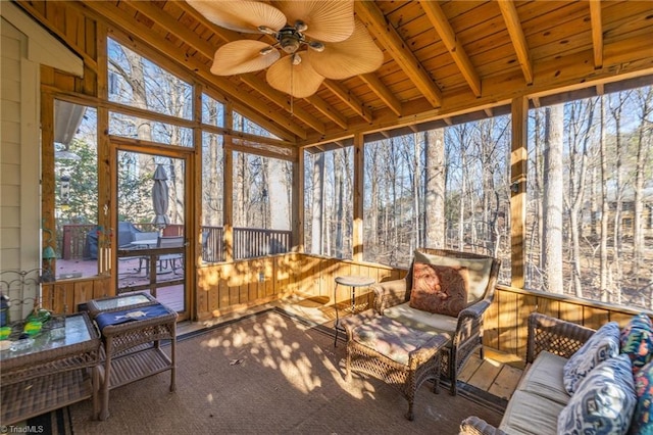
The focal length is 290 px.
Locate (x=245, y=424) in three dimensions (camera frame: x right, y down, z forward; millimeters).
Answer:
(-575, 1466, 2031)

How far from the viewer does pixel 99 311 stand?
2385 millimetres

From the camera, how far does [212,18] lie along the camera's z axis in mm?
1652

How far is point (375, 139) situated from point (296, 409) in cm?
348

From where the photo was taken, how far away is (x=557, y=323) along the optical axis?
2.10m

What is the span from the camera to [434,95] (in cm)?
330

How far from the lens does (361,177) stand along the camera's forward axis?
4.30 metres

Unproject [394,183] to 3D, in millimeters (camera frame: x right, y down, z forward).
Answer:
(1365, -688, 5762)

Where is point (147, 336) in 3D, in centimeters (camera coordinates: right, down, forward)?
(-143, 95, 229)

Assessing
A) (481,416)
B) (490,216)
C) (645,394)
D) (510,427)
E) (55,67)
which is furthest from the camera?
(490,216)

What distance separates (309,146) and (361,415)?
158 inches

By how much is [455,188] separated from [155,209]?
4.66 m

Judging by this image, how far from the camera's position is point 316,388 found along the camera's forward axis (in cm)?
243

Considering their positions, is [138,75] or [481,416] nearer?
[481,416]

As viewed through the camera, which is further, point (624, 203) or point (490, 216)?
point (490, 216)

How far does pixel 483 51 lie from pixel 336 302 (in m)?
3.39

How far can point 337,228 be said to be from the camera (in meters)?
6.04

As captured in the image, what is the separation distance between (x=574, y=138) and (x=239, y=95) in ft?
14.9

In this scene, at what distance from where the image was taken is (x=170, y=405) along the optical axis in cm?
221

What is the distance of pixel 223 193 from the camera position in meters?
4.16

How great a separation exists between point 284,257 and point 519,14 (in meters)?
4.25

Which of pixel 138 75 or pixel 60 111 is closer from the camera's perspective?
pixel 60 111

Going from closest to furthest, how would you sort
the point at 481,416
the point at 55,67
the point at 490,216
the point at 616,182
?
1. the point at 481,416
2. the point at 55,67
3. the point at 616,182
4. the point at 490,216
